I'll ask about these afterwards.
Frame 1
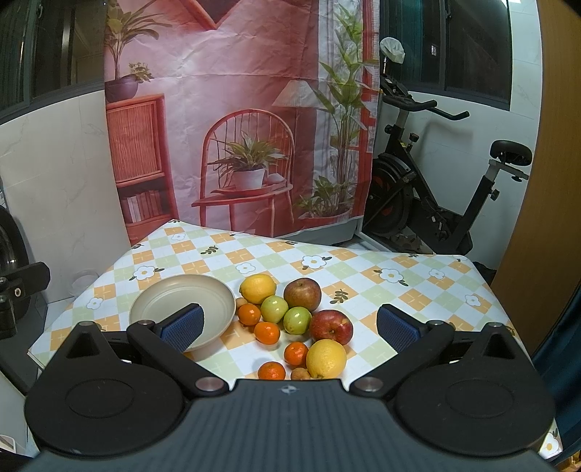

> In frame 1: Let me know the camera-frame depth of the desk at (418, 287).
Roughly 21.0 inches
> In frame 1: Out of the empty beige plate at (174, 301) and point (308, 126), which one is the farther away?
Point (308, 126)
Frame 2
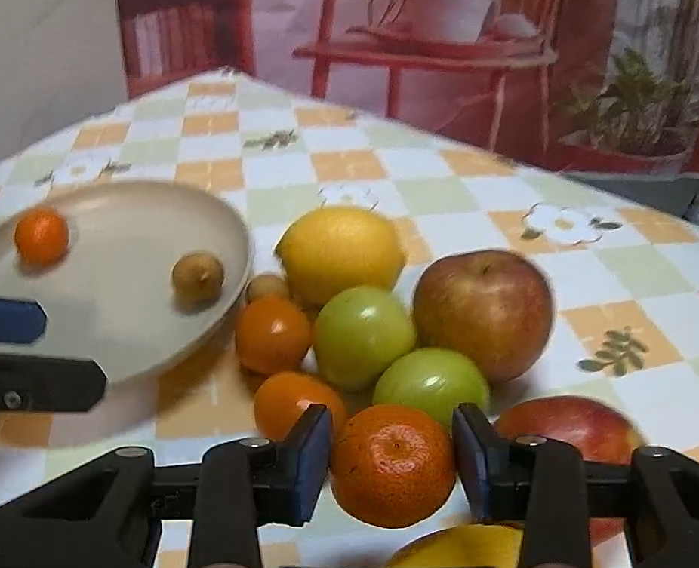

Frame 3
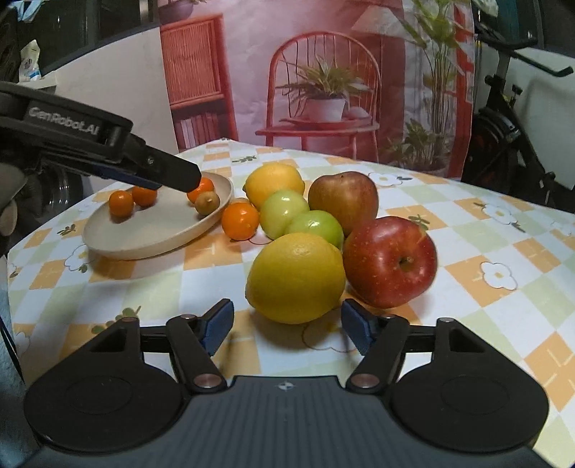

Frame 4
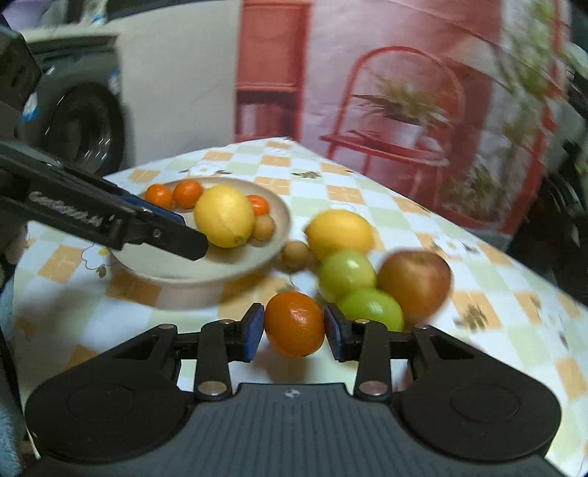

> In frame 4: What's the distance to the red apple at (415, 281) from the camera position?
Roughly 7.1 inches
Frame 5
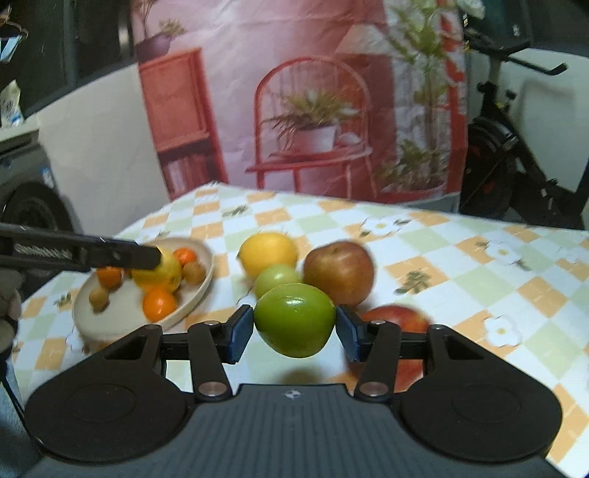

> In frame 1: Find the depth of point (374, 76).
Roughly 45.2 inches
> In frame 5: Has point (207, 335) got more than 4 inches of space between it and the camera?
No
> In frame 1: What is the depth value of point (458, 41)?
Roughly 42.1 inches
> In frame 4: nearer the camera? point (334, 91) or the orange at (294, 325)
The orange at (294, 325)
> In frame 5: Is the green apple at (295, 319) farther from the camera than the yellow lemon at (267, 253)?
No
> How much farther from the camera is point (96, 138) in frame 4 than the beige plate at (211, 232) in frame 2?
22.5 inches
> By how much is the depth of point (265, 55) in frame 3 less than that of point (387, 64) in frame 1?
30.5 inches
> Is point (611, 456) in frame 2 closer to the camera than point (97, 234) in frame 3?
Yes
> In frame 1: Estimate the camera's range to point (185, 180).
Roughly 37.2 inches
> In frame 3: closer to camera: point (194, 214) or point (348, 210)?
Point (348, 210)
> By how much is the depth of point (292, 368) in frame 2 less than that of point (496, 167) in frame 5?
26.4 inches
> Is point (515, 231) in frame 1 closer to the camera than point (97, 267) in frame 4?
No
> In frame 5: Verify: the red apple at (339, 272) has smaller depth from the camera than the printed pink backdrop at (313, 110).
Yes
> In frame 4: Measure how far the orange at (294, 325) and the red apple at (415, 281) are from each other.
Roughly 4.1 inches
